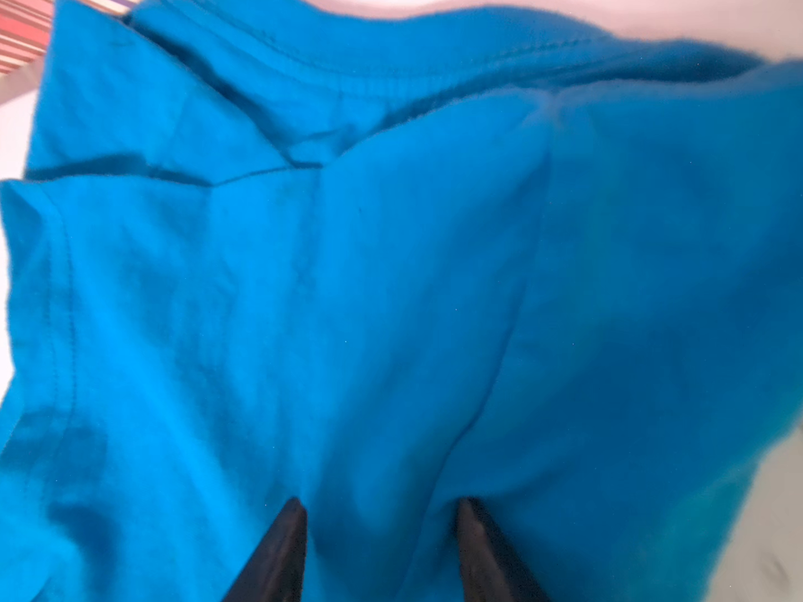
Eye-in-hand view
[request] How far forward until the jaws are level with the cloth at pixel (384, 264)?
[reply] 3.7 cm or so.
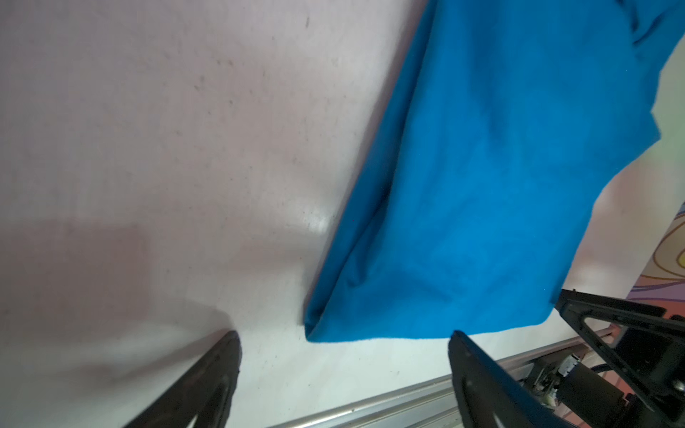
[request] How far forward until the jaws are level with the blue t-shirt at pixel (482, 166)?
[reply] 5.1 cm or so.
